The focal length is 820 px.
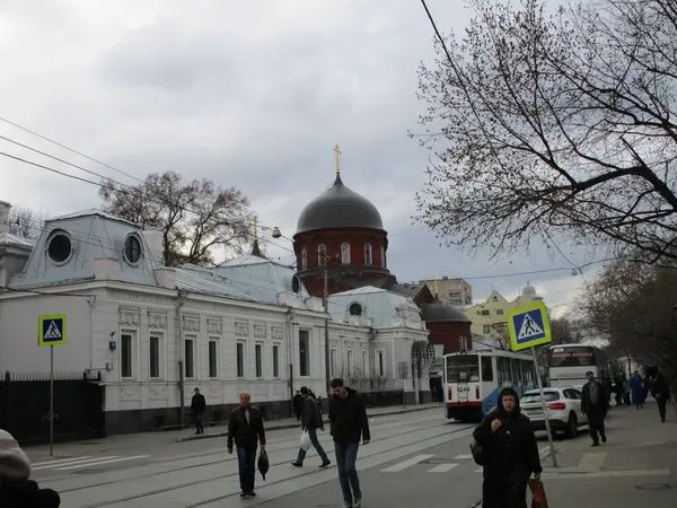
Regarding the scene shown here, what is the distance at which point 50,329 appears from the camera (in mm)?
23797

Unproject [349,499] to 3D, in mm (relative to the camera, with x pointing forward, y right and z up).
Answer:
(11594, 152, -3482)

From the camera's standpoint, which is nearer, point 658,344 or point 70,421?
point 70,421

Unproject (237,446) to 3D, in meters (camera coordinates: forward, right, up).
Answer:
(13.55, -1.67, -3.19)

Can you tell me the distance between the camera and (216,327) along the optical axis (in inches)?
1547

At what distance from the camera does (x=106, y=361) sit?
31.6 metres

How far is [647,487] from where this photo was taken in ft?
42.9

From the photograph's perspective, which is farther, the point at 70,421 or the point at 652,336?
the point at 652,336

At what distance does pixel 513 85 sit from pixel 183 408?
2553 centimetres

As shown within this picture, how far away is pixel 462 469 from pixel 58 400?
1734 cm

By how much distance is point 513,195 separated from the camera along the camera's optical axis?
1395 centimetres

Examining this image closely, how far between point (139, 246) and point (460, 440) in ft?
57.3

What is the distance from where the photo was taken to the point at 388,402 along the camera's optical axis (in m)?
61.1

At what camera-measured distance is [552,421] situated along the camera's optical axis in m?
24.0

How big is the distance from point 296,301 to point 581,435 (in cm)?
2418

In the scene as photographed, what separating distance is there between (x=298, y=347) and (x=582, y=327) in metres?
36.1

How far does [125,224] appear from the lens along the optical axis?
3556 centimetres

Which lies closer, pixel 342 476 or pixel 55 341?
pixel 342 476

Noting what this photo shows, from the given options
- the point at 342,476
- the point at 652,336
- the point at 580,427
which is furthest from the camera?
the point at 652,336

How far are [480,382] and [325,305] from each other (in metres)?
12.5

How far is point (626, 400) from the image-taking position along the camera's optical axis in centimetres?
5419

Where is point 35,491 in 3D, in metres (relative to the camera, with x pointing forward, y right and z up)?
(4.09, -1.51, -1.19)

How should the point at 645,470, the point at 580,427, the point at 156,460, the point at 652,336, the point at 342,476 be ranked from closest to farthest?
the point at 342,476 < the point at 645,470 < the point at 156,460 < the point at 580,427 < the point at 652,336
